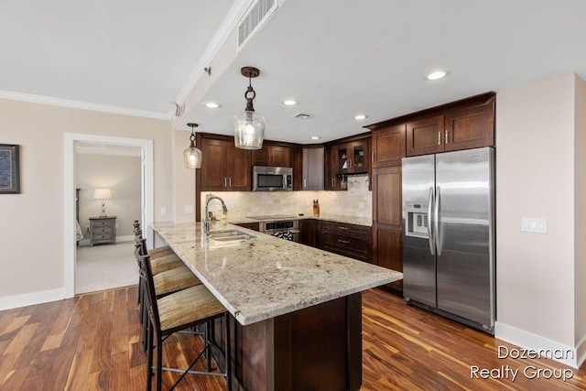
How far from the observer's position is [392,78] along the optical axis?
216 centimetres

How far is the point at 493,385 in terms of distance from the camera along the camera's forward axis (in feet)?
6.18

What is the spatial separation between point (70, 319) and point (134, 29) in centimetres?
289

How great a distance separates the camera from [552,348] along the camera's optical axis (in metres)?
2.17

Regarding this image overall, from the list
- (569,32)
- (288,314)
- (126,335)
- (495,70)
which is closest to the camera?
(288,314)

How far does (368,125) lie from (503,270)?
86.0 inches

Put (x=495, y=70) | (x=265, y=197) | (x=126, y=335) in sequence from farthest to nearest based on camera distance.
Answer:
(x=265, y=197) > (x=126, y=335) > (x=495, y=70)

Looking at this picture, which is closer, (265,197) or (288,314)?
(288,314)

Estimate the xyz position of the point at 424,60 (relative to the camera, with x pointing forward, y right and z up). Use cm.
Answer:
(187, 89, 91)

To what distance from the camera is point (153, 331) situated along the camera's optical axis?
1.73 m

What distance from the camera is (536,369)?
2059 millimetres

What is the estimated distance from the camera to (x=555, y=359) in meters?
2.14

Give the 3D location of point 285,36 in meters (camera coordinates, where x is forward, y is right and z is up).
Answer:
(1.54, -0.04, 0.88)

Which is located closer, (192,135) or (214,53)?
(214,53)

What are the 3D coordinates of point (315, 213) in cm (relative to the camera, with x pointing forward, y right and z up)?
(519, 42, -34)

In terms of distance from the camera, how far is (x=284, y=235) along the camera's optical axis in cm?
444

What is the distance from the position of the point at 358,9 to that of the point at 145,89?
262 centimetres

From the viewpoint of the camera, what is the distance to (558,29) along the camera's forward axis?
1523 millimetres

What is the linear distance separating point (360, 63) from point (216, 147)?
285cm

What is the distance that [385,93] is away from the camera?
251 centimetres

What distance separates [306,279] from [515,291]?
6.99 feet

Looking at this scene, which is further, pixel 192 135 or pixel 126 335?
pixel 192 135

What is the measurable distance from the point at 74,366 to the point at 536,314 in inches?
144
